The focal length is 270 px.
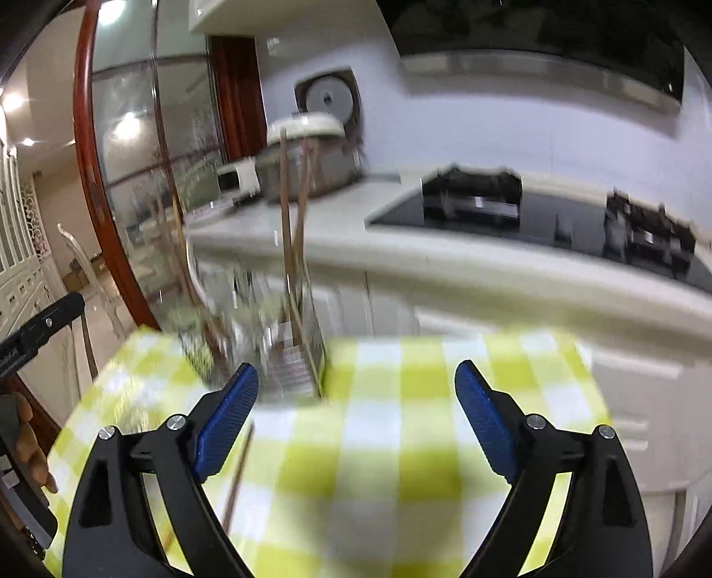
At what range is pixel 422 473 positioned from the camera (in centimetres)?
20.4

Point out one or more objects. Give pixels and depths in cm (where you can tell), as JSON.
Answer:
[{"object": "holder", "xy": [289, 365], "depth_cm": 25.7}, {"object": "white kitchen counter", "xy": [401, 249], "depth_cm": 38.1}, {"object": "black gas hob", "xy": [556, 218]}]

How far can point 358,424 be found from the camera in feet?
0.855

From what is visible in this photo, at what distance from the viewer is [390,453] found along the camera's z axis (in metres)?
0.228

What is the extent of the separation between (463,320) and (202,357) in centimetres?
37.4

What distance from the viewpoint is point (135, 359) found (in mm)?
378

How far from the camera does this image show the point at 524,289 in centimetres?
30.7

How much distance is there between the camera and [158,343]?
16.25 inches

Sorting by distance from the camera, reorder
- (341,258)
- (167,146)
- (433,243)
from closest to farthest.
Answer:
(433,243)
(341,258)
(167,146)

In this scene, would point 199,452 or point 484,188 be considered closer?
point 199,452

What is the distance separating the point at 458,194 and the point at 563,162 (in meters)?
0.470

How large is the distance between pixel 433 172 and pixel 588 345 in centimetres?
73.6

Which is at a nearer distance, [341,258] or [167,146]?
[341,258]

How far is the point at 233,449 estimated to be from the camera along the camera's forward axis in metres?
0.239

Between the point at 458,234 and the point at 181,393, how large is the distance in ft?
1.562

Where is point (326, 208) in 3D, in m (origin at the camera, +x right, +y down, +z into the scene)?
(-0.075, -0.207, 0.637)

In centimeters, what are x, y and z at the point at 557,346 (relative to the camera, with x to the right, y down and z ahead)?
(27.2, 7.1, 29.8)

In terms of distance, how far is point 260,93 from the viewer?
0.969 meters
